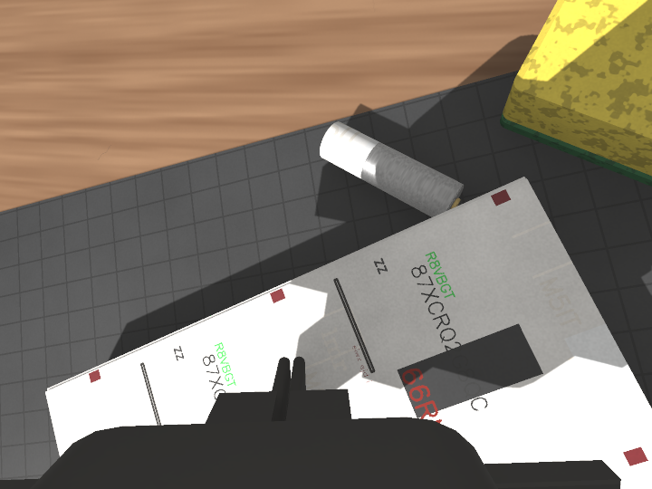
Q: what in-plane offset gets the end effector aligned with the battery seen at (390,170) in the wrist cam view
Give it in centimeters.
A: right 3.2 cm / up 6.3 cm
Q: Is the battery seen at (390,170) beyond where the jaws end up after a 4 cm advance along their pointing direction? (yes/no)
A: no
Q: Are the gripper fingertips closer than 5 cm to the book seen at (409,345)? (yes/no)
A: yes
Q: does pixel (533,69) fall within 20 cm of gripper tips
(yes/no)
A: yes
